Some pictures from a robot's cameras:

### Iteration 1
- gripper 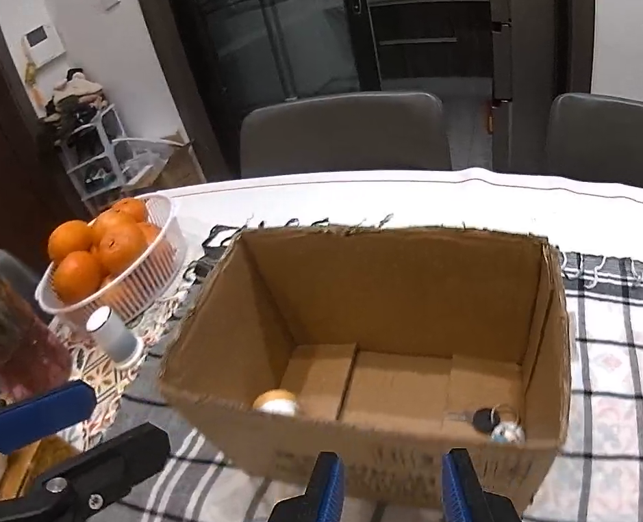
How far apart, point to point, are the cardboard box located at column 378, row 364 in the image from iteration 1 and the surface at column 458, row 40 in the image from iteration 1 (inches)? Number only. 124.9
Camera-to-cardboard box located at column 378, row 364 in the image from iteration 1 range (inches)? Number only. 14.8

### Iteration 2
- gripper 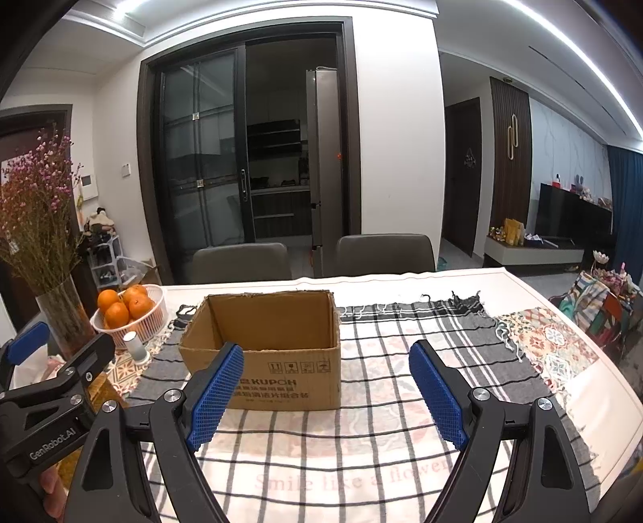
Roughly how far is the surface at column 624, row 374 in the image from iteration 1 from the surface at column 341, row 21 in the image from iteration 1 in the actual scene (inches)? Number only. 57.5
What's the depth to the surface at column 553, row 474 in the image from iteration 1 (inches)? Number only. 10.1
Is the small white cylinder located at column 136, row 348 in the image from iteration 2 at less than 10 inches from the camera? No.
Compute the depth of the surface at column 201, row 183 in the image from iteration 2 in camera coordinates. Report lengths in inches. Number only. 59.4
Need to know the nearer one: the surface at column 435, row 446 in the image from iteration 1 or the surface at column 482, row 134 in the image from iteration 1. surface at column 435, row 446 in the image from iteration 1
